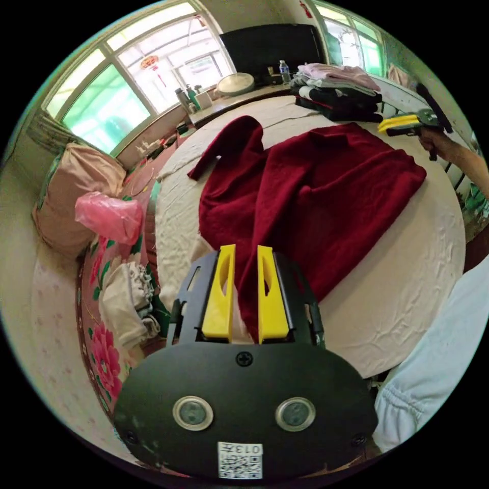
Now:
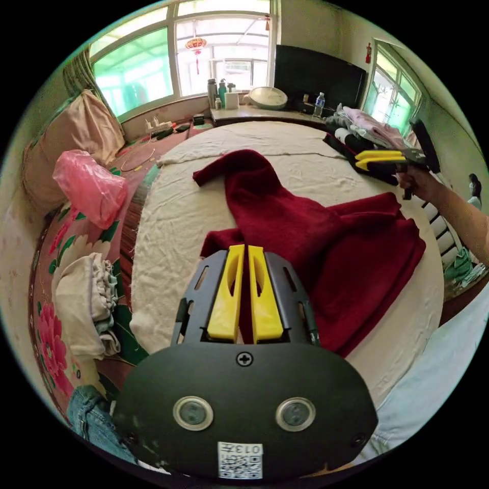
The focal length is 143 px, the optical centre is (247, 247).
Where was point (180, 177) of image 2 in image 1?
[176, 183]
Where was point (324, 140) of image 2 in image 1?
[295, 103]
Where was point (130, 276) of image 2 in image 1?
[156, 264]
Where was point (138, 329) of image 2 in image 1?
[166, 298]
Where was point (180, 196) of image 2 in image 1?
[179, 197]
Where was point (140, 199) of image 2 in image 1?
[152, 210]
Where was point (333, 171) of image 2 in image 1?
[306, 128]
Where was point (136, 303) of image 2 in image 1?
[162, 280]
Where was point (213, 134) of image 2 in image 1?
[196, 137]
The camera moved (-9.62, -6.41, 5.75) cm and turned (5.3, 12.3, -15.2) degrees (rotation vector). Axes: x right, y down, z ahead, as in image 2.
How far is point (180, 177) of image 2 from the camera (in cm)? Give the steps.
Match in image 1: (176, 183)
Lens distortion: too large to triangulate
Depth by eye ≈ 40.8 cm
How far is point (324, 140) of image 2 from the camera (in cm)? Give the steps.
Match in image 1: (295, 103)
Lens distortion: too large to triangulate
Depth by eye ≈ 62.5 cm
